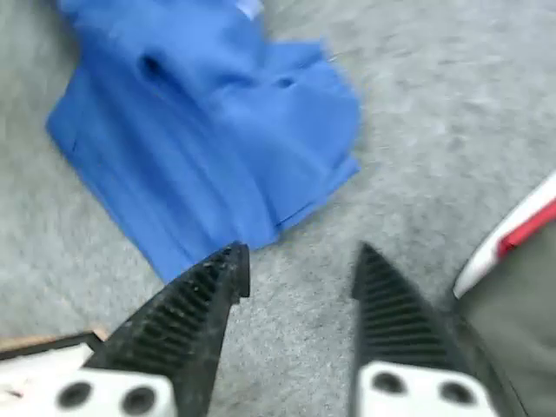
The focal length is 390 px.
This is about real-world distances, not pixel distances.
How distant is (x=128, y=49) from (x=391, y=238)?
6.99 inches

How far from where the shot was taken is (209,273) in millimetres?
118

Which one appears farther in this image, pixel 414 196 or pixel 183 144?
pixel 414 196

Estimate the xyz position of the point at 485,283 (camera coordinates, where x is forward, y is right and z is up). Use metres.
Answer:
(0.206, 0.110, -0.042)

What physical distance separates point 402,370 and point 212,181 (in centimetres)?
13.6

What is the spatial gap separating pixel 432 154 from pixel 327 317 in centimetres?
11.8

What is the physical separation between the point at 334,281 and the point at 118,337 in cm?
16.9

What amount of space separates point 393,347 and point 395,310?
13mm

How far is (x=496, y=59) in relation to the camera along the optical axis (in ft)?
0.789

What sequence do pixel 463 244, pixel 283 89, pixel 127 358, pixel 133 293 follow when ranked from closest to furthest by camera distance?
pixel 127 358, pixel 283 89, pixel 133 293, pixel 463 244

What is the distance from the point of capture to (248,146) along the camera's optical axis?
179mm

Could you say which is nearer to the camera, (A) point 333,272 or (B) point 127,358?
(B) point 127,358

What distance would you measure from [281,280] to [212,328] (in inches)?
5.34

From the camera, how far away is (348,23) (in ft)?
0.724

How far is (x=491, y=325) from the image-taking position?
192 millimetres

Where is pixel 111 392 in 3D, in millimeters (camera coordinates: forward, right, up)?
(73, -30, -35)

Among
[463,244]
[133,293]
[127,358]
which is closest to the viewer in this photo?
[127,358]

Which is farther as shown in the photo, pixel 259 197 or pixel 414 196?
pixel 414 196

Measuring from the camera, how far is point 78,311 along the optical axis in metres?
0.215

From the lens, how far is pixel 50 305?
212mm

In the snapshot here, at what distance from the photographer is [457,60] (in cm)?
23.6

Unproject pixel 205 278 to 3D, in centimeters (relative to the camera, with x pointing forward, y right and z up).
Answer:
(11.5, -2.0, -2.2)

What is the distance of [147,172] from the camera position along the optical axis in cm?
20.2
